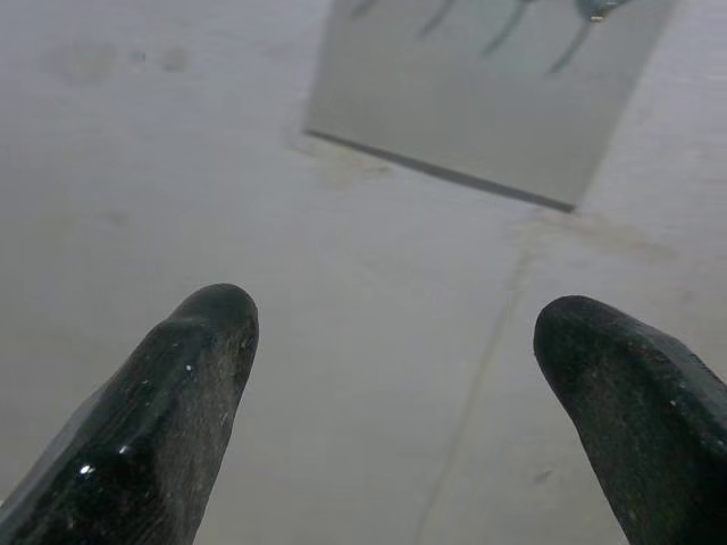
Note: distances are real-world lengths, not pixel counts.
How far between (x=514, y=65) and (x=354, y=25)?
0.523ft

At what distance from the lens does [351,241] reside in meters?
0.537

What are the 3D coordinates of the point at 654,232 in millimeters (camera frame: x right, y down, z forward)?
(315, -47, 504)

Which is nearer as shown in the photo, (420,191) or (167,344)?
(167,344)

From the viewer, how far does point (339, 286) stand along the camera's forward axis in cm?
56.2

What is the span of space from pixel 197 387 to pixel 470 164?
46.1 cm

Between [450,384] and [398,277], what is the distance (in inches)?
6.54

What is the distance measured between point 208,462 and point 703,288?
0.608 meters

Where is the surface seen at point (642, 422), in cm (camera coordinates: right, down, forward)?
(4.1, 2.2, 6.9)

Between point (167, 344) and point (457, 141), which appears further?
point (457, 141)

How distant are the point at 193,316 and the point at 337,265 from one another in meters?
0.468

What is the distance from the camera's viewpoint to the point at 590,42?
43.3 centimetres

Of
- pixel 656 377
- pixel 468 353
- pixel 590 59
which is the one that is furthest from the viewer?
pixel 468 353

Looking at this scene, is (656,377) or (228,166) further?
(228,166)

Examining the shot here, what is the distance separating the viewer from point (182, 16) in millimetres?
461

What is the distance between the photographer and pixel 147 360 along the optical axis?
2.70 inches

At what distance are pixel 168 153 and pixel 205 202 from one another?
0.066m

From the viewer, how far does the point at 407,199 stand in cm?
51.1

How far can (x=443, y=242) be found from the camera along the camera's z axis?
52.8cm

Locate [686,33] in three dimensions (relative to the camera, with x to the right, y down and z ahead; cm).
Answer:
(29.6, -22.5, 42.6)

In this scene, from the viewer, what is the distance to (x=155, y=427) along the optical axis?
0.194 feet

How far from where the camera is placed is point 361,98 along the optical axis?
18.59 inches

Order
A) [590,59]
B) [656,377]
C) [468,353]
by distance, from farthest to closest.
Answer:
[468,353]
[590,59]
[656,377]
